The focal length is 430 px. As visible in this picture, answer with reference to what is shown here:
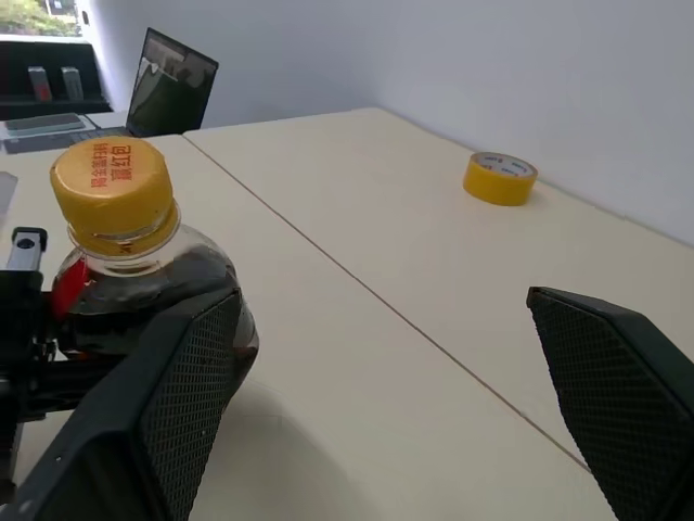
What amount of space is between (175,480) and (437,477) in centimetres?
19.3

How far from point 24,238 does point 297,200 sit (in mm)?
297

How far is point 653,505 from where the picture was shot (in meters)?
0.06

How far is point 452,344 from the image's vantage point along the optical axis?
0.30 metres

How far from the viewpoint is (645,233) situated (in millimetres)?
478

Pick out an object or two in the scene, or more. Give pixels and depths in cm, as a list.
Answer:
- yellow-orange screw cap (114, 191): 10.9 cm

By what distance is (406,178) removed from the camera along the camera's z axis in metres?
0.52

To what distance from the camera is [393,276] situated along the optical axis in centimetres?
36.0

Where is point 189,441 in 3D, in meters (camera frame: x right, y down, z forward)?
(-0.025, 0.030, 0.071)

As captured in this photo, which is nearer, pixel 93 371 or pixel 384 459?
pixel 93 371

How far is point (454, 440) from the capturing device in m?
0.24

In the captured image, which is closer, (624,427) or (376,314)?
(624,427)

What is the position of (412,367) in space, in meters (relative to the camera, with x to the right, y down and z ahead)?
(0.048, 0.071, 0.284)

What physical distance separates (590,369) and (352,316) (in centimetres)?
24.2

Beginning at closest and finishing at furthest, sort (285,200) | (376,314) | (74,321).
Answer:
(74,321), (376,314), (285,200)

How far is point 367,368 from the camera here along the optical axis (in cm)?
27.9

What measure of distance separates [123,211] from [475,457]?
219 millimetres

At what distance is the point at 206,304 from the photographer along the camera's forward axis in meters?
0.09
